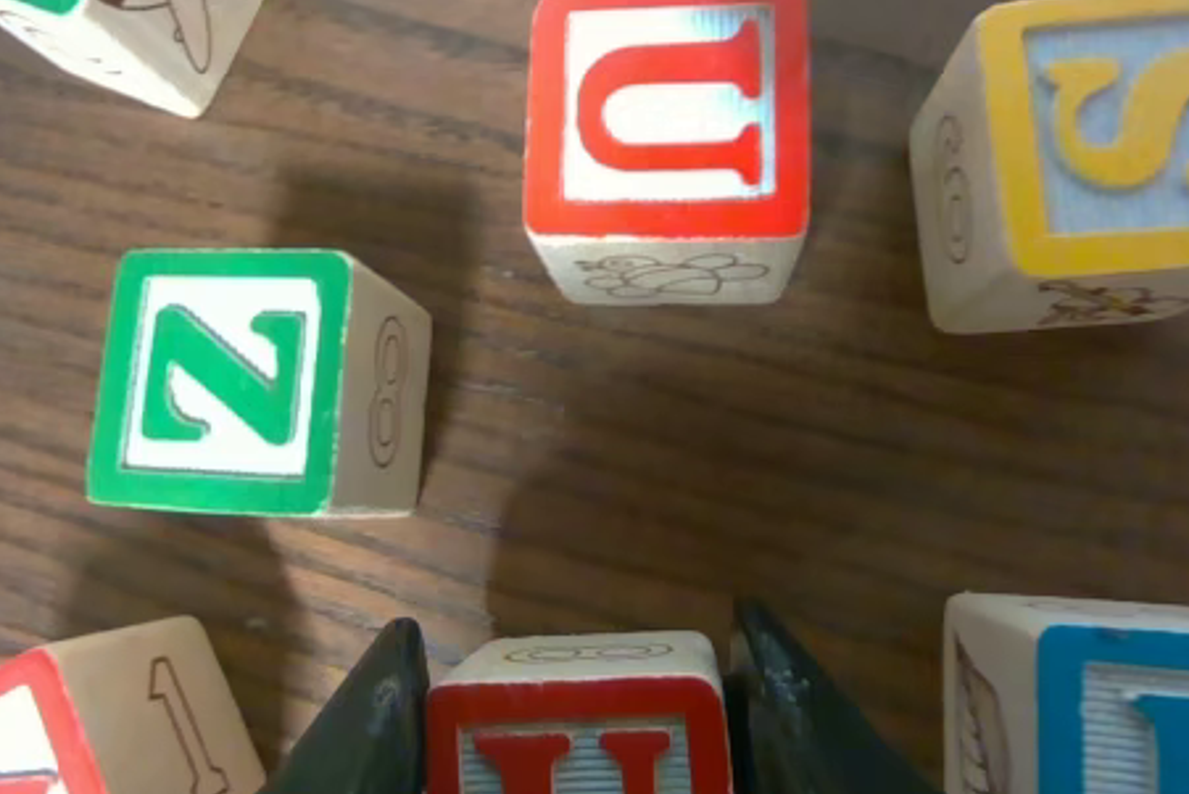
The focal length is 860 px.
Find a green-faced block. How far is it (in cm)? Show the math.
Position in the image: (267, 341)
Edges: (252, 512), (267, 251)
Apparent span = sqrt((267 - 252)**2 + (512 - 251)**2) = 261 px
Real span ~ 2.9 cm
Distance from the camera = focal length * real span / apparent span = 860 * 2.9 / 261 = 9.6 cm
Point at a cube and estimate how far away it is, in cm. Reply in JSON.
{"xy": [1124, 170], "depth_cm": 8.4}
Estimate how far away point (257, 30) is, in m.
0.14
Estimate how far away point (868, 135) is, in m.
0.12
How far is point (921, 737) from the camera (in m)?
0.11
